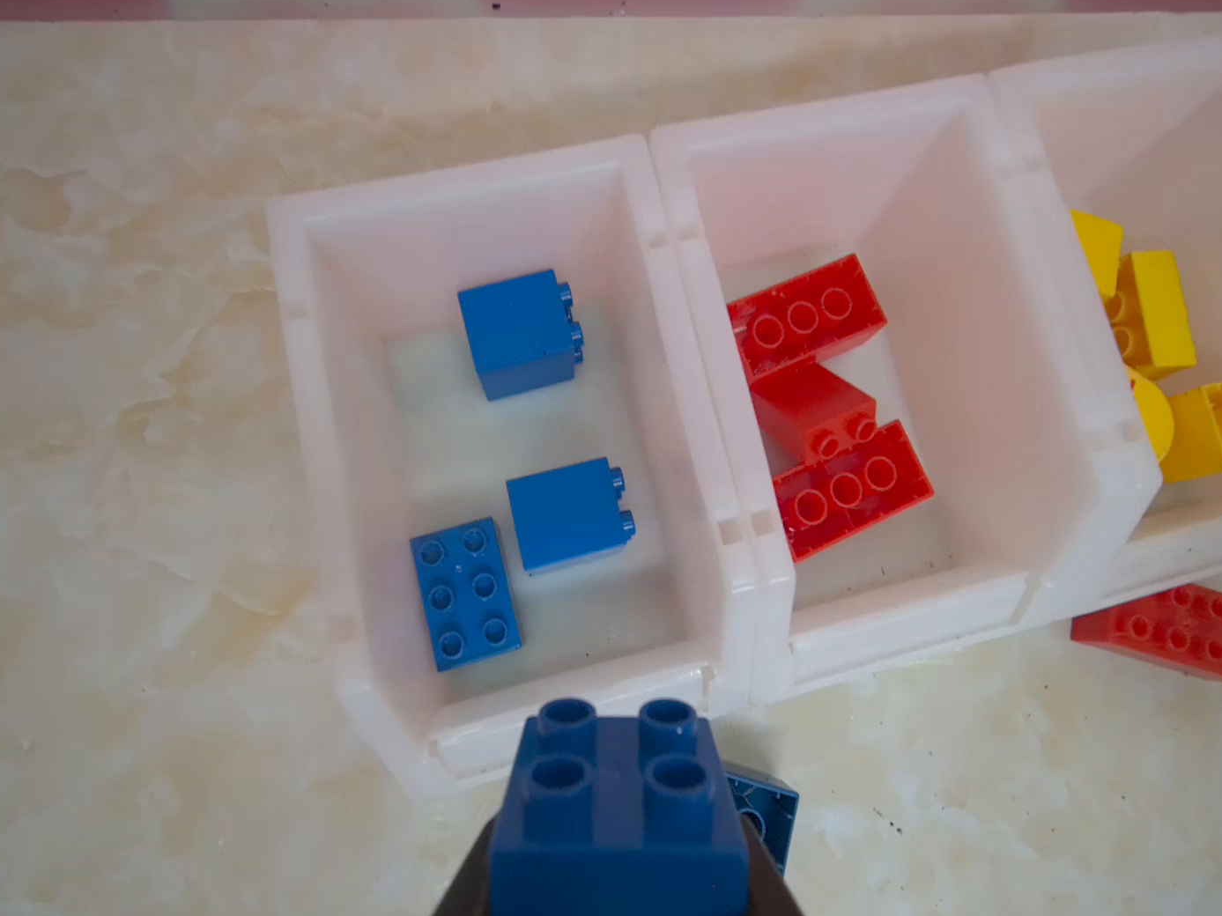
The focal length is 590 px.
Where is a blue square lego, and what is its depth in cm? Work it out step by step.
Location: (471, 624)
Opposite edges: (451, 528), (480, 658)
Span in the image = √((480 - 451)² + (658 - 528)²) = 133 px
True span ≈ 4.6 cm
Depth = focal length · true span / span in the image = 590 · 4.6 / 133 = 20.4 cm
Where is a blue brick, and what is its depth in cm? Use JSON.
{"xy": [765, 801], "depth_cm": 21.8}
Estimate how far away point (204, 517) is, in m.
0.237
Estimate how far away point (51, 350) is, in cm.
24.3
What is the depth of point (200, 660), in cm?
22.8
